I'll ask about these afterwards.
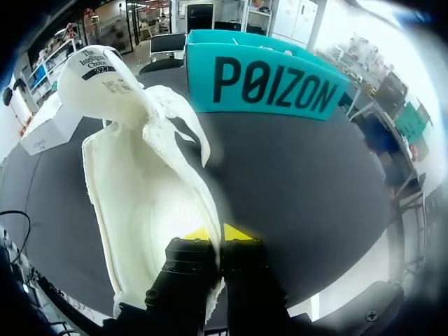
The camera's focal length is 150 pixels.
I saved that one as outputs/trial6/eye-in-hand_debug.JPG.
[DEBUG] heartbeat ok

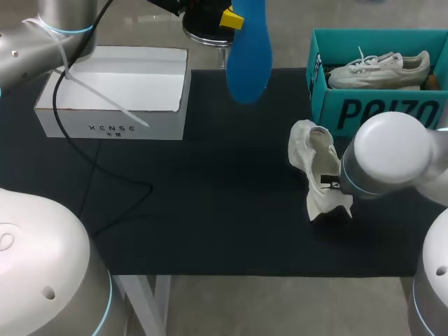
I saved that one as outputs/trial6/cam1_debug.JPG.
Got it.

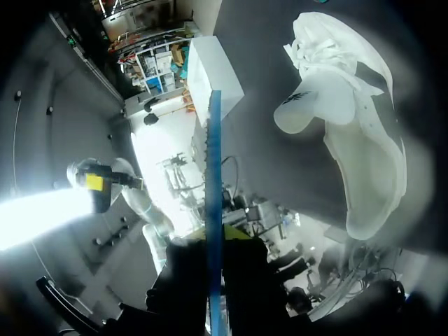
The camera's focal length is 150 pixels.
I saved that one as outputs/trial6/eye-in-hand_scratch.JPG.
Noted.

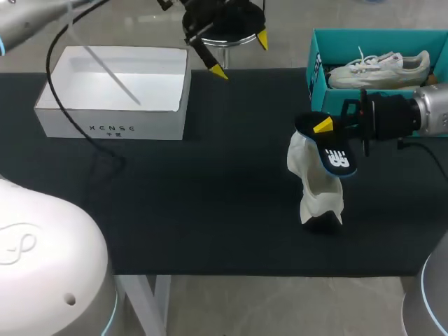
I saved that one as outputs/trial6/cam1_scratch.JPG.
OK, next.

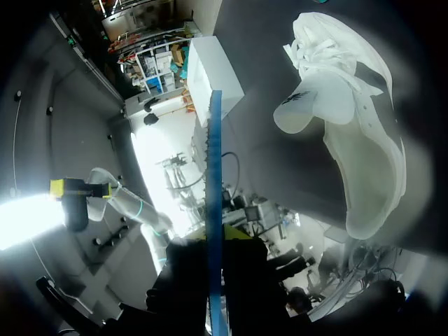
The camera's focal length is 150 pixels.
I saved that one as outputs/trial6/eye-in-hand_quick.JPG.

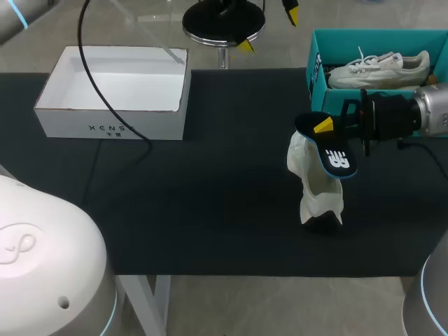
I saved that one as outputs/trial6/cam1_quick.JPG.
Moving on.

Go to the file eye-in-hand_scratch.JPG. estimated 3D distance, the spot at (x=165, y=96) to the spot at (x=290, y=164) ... 516 cm
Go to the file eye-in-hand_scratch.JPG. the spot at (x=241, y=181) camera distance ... 81 cm
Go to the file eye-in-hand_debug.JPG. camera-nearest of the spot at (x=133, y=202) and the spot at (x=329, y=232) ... The spot at (x=133, y=202)
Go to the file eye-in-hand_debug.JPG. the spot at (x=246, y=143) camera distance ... 27 cm
